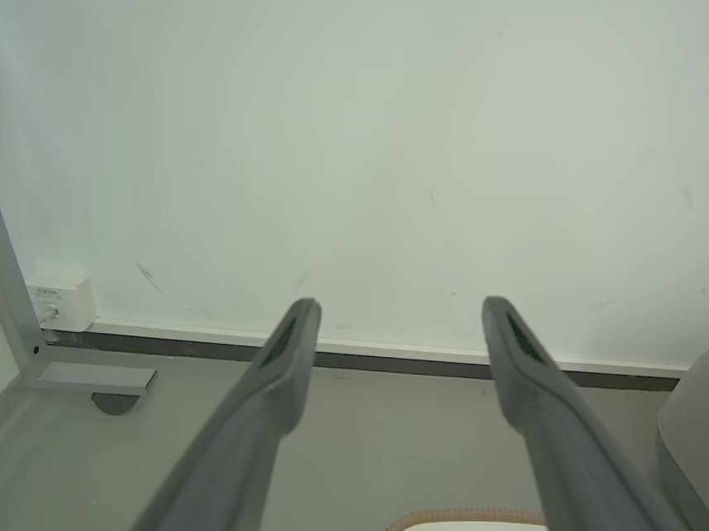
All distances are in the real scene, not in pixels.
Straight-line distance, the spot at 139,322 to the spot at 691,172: 989 millimetres.
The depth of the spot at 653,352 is 772 millimetres.
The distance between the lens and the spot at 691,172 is 595 millimetres.
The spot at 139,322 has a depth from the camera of 775 millimetres.
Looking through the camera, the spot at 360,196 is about 644 millimetres away.
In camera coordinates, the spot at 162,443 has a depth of 636 millimetres.
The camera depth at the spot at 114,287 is 742 millimetres.
